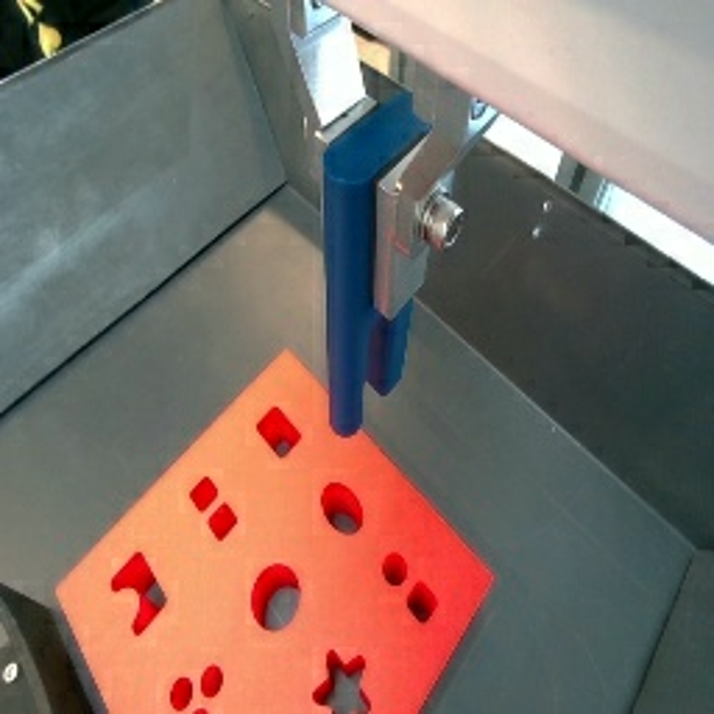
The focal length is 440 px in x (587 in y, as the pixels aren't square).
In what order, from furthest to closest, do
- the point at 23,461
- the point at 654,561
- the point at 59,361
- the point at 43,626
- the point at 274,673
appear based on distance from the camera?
the point at 59,361, the point at 23,461, the point at 654,561, the point at 43,626, the point at 274,673

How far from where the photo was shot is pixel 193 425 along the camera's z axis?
1.409ft

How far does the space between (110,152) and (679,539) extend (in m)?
0.614

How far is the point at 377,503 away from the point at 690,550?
0.271 metres

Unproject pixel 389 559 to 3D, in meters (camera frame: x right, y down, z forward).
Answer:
(0.030, 0.114, 0.326)

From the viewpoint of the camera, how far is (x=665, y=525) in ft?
1.234

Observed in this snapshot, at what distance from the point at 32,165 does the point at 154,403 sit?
20.8 centimetres

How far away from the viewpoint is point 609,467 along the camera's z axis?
0.397m

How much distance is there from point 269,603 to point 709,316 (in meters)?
0.356

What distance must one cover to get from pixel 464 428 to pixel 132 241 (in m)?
0.392

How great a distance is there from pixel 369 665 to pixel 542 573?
16.5cm

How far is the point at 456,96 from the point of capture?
9.3 cm

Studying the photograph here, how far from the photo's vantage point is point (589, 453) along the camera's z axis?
0.407 metres

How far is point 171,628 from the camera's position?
0.303 m

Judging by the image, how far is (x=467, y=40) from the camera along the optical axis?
0.234 ft

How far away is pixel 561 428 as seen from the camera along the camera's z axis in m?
0.418

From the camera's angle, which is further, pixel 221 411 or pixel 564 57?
pixel 221 411

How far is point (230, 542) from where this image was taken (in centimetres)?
32.9

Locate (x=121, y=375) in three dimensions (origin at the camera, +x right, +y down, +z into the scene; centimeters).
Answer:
(-24.1, 1.5, 45.8)

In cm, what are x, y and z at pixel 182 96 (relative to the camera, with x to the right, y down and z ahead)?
(-19.0, -22.3, 49.3)

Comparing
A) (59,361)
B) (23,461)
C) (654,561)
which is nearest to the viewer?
(654,561)

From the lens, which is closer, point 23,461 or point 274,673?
point 274,673

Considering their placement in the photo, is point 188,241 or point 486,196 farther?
point 188,241
